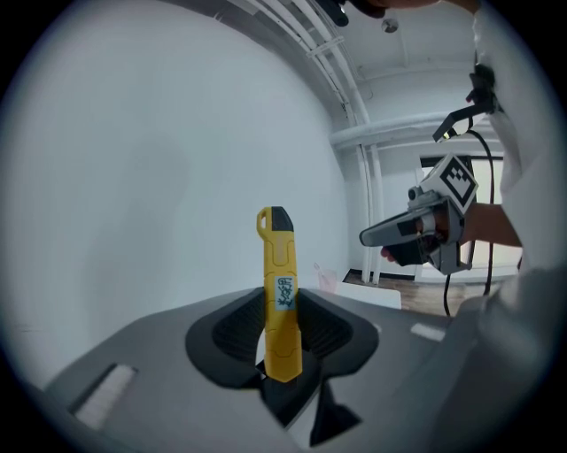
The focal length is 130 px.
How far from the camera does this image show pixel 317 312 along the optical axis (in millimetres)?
80

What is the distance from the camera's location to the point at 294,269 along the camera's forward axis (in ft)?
0.383

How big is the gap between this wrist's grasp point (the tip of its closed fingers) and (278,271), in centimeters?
1.9

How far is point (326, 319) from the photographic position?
0.232ft

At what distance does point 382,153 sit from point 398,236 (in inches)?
61.71

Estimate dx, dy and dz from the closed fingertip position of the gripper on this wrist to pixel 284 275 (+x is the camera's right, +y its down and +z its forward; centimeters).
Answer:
(-0.7, -1.0, 0.4)

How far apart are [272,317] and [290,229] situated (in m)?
0.081

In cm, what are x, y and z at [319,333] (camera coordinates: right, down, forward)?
(2.4, 7.5, 7.6)

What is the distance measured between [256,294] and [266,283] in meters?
0.015

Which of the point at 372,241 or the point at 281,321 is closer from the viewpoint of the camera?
the point at 281,321

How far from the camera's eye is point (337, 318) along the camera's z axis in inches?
2.43

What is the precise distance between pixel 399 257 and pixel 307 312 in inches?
7.74

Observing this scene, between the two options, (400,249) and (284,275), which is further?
(400,249)

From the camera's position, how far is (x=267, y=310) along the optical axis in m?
0.103

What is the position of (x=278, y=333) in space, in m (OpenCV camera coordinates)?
(-0.005, 0.094, 0.099)

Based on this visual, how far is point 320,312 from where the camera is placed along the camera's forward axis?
77 mm

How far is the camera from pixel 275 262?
118 millimetres

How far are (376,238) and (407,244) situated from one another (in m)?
0.060

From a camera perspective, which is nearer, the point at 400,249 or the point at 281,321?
the point at 281,321

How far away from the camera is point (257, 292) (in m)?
0.100

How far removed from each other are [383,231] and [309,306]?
0.493 ft

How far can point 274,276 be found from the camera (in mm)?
113

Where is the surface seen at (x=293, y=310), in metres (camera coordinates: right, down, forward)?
(0.008, 0.072, 0.104)
